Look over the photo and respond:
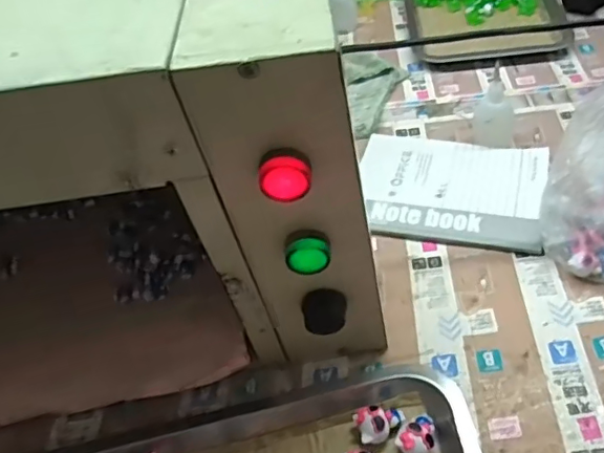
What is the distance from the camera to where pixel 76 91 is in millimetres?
307

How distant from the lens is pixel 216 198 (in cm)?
35.6

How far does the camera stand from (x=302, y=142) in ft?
1.07

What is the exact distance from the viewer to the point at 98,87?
0.30 m

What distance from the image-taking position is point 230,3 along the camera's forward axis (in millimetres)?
328

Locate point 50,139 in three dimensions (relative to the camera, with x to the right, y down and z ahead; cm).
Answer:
(-12.6, -4.5, 33.3)

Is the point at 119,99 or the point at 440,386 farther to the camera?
the point at 440,386

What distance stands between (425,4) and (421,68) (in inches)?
5.85

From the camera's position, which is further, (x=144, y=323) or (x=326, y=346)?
(x=144, y=323)

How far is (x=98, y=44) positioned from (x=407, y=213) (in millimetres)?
331

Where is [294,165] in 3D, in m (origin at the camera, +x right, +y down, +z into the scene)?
(-0.003, -0.033, 0.325)

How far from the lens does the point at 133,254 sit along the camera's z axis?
0.58 metres

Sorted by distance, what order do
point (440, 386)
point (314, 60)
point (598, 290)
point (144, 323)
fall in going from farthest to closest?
point (144, 323)
point (598, 290)
point (440, 386)
point (314, 60)

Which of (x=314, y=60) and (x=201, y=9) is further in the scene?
(x=201, y=9)

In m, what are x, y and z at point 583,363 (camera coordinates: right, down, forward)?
(0.222, 0.109, 0.440)

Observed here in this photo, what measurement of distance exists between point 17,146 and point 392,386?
0.991 feet

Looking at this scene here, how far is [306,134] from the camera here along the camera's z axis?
323mm

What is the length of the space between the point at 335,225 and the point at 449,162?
27.2 cm

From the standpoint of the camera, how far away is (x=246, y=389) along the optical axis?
48.6cm

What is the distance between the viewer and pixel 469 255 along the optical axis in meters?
0.53

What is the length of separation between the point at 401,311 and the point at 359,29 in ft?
1.53

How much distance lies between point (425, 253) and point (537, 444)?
0.642 ft

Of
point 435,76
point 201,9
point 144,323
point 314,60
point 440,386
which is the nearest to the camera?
point 314,60
